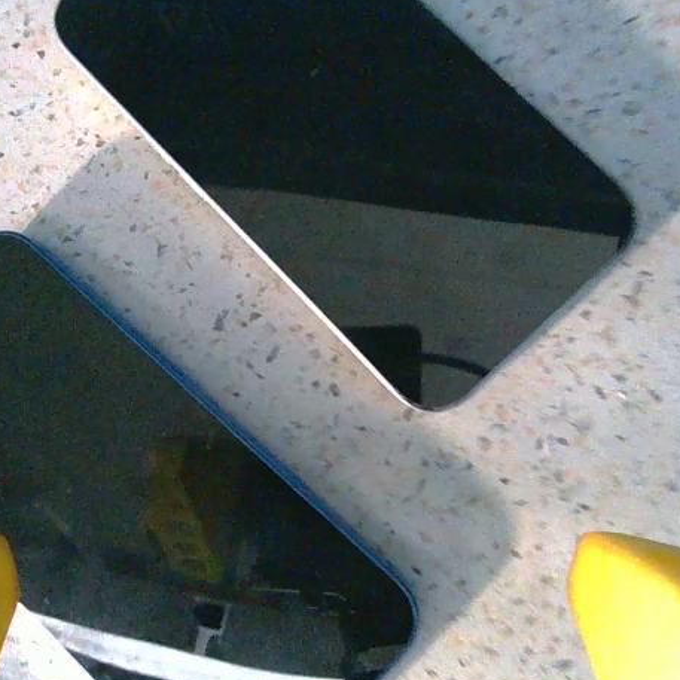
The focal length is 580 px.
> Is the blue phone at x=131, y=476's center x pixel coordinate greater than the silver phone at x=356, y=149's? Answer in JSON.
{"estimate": "no"}
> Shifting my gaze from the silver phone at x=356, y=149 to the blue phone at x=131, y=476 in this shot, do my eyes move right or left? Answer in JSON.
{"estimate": "left"}
